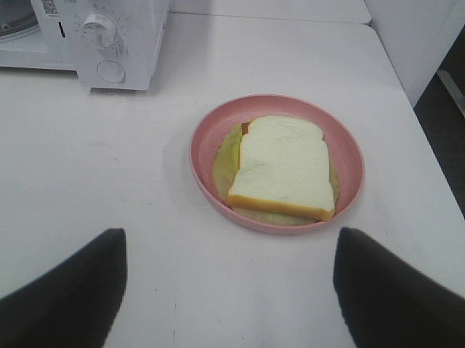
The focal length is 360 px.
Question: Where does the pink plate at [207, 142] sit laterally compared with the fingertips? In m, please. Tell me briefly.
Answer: That's 0.025 metres to the left.

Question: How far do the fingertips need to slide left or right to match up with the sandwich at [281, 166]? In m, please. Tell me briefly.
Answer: 0.059 metres to the right, approximately.

